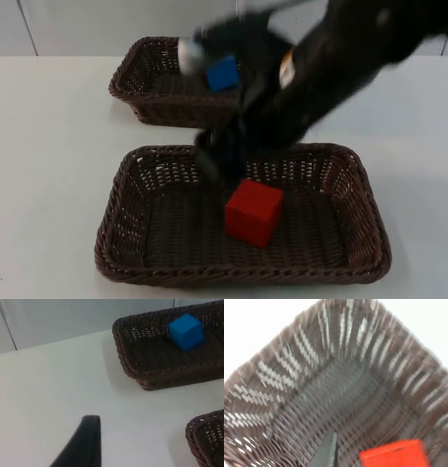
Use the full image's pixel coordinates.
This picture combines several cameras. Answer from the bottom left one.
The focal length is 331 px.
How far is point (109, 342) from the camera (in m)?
0.79
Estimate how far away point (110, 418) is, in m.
0.62
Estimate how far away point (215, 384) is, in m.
0.66
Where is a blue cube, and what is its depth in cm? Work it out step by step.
Pixel: (185, 330)
Edges: (172, 340), (200, 323)
Apparent size = √((200 - 172)² + (340 - 323)²) = 33 px
True size ≈ 7.1 cm
Depth = focal length × true size / apparent size = 331 × 7.1 / 33 = 71.2 cm
